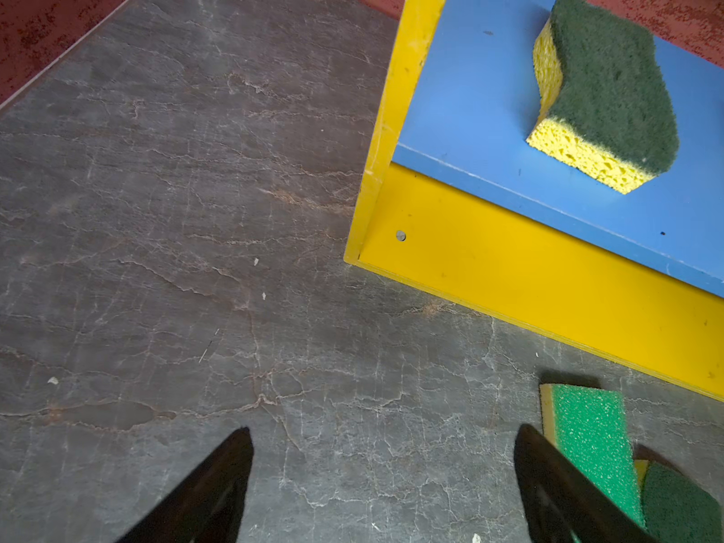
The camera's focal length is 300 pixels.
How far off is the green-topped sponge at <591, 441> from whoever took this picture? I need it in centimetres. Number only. 23.4
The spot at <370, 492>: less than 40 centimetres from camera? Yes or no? yes
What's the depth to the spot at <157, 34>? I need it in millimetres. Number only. 330
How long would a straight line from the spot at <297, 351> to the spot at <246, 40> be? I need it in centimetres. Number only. 32.7
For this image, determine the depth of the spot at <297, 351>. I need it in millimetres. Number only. 244
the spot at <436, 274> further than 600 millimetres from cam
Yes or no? no
